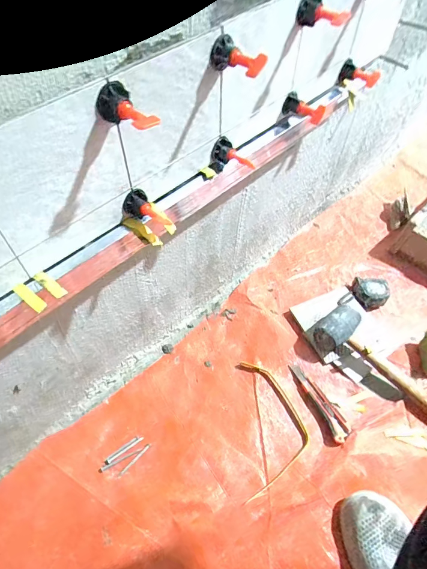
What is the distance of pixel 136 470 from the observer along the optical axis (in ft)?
1.928

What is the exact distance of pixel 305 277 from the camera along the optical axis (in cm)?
86.1

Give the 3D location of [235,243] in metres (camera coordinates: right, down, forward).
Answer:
(0.045, -0.082, 0.757)

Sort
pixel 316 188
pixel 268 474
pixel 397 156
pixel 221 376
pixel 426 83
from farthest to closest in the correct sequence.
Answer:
pixel 397 156 → pixel 426 83 → pixel 316 188 → pixel 221 376 → pixel 268 474

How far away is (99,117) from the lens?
34.3 cm

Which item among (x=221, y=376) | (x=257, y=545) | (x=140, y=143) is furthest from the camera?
(x=221, y=376)

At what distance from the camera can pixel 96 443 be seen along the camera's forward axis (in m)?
0.613

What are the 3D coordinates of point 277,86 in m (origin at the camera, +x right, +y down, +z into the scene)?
(0.087, -0.270, 0.525)

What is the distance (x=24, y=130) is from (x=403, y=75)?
890mm

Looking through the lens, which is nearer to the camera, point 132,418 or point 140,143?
point 140,143

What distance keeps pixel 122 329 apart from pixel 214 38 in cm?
44.0

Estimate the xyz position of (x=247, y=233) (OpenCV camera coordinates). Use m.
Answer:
(0.071, -0.105, 0.773)

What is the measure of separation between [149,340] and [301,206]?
1.627 ft

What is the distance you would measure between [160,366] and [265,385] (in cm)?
21.9

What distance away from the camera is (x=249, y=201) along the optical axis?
69.4cm

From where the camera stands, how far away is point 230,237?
724mm

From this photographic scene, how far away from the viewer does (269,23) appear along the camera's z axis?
0.448 m

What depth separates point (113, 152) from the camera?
1.236 feet

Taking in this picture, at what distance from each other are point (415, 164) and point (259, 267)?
629 millimetres

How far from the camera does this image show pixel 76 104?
32.2 centimetres

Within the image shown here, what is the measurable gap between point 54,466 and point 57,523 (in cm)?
9.2

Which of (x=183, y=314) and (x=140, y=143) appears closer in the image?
(x=140, y=143)
